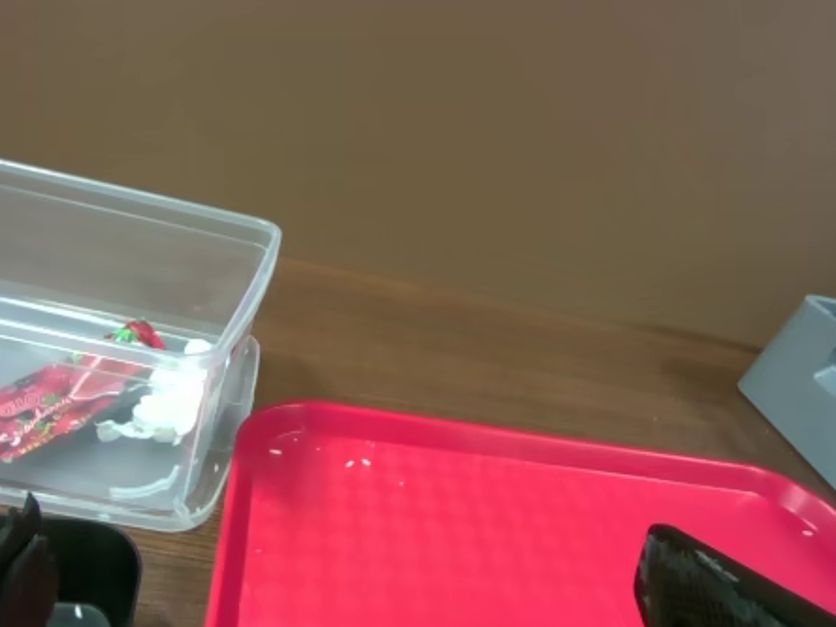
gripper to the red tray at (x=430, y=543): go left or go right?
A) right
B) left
A
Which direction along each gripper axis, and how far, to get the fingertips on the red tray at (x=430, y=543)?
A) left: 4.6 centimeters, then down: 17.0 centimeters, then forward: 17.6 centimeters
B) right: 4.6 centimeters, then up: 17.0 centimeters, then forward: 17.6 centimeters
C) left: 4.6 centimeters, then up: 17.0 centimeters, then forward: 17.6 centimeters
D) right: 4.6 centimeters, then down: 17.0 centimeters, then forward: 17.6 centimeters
D
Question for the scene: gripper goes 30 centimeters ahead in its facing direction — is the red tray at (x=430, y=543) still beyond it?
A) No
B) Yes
A
